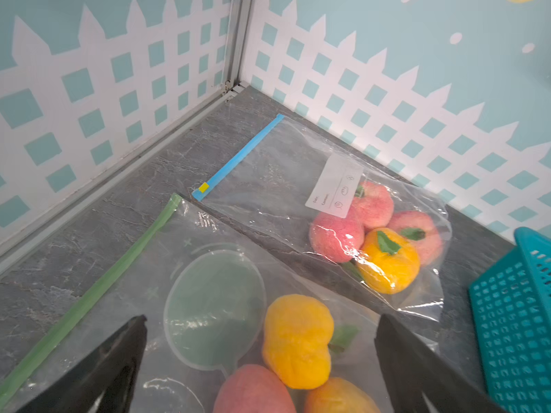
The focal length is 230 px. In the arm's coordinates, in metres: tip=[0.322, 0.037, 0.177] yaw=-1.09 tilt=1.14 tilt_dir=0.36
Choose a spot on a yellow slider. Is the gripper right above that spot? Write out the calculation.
Yellow slider: at (203, 187)
Going straight down, the gripper lands at: (215, 365)
Gap right in the image ≈ -0.040 m
Gap up in the image ≈ 0.193 m
Image right, in the arm's axes = (cos(yaw), sin(yaw)) = (cos(-1.09), sin(-1.09)) = (0.462, -0.887)
Image up, in the arm's axes = (-sin(yaw), cos(yaw)) = (0.887, 0.462)
Move = gap right × image right + gap up × image up = -0.040 × (0.462, -0.887) + 0.193 × (0.887, 0.462) = (0.153, 0.125) m
Target = tip + move = (0.322, 0.037) + (0.153, 0.125) = (0.475, 0.162) m
Distance to move = √(0.153² + 0.125²) = 0.198 m
Lined up (within 0.02 m)? 0.198 ≥ 0.02, so no
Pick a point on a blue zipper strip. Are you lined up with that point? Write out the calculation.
Blue zipper strip: at (238, 157)
Going straight down, the gripper lands at: (215, 365)
Gap right in the image ≈ 0.004 m
Gap up in the image ≈ 0.259 m
Image right, in the arm's axes = (cos(yaw), sin(yaw)) = (cos(-1.09), sin(-1.09)) = (0.462, -0.887)
Image up, in the arm's axes = (-sin(yaw), cos(yaw)) = (0.887, 0.462)
Move = gap right × image right + gap up × image up = 0.004 × (0.462, -0.887) + 0.259 × (0.887, 0.462) = (0.232, 0.116) m
Target = tip + move = (0.322, 0.037) + (0.232, 0.116) = (0.554, 0.153) m
Distance to move = √(0.232² + 0.116²) = 0.259 m
Lined up (within 0.02 m)? 0.259 ≥ 0.02, so no
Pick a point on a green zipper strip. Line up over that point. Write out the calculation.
Green zipper strip: at (88, 304)
Going straight down, the gripper lands at: (215, 365)
Gap right in the image ≈ -0.126 m
Gap up in the image ≈ 0.043 m
Image right, in the arm's axes = (cos(yaw), sin(yaw)) = (cos(-1.09), sin(-1.09)) = (0.462, -0.887)
Image up, in the arm's axes = (-sin(yaw), cos(yaw)) = (0.887, 0.462)
Move = gap right × image right + gap up × image up = -0.126 × (0.462, -0.887) + 0.043 × (0.887, 0.462) = (-0.020, 0.132) m
Target = tip + move = (0.322, 0.037) + (-0.020, 0.132) = (0.302, 0.169) m
Distance to move = √((-0.020)² + 0.132²) = 0.134 m
Lined up before moving (within 0.02 m)? 0.134 ≥ 0.02, so no
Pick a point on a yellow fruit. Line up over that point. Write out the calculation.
Yellow fruit: at (297, 340)
Going straight down, the gripper lands at: (215, 365)
Gap right in the image ≈ 0.066 m
Gap up in the image ≈ 0.015 m
Image right, in the arm's axes = (cos(yaw), sin(yaw)) = (cos(-1.09), sin(-1.09)) = (0.462, -0.887)
Image up, in the arm's axes = (-sin(yaw), cos(yaw)) = (0.887, 0.462)
Move = gap right × image right + gap up × image up = 0.066 × (0.462, -0.887) + 0.015 × (0.887, 0.462) = (0.044, -0.052) m
Target = tip + move = (0.322, 0.037) + (0.044, -0.052) = (0.366, -0.015) m
Distance to move = √(0.044² + (-0.052)²) = 0.068 m
Lined up before moving (within 0.02 m)? 0.068 ≥ 0.02, so no
